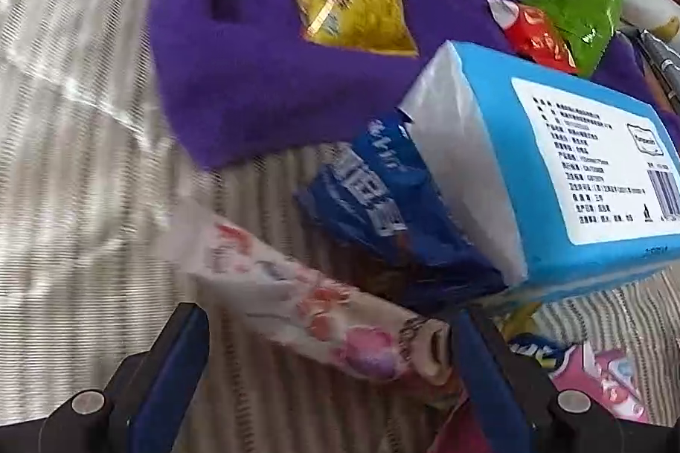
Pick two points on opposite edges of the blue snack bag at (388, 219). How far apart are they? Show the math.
True size ≈ 5.6 cm
Edges: (345, 147), (441, 308)
Apparent size = √((441 − 345)² + (308 − 147)²) = 187 px
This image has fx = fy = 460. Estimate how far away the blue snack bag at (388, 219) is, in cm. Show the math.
Distance from the camera = focal length × true size / apparent size = 460 × 5.6 / 187 = 13.8 cm
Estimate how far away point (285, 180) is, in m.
0.161
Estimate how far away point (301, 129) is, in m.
0.163
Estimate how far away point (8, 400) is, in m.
0.092
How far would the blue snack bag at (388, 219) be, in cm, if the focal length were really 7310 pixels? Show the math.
Distance from the camera = focal length × true size / apparent size = 7310 × 5.6 / 187 = 218.9 cm
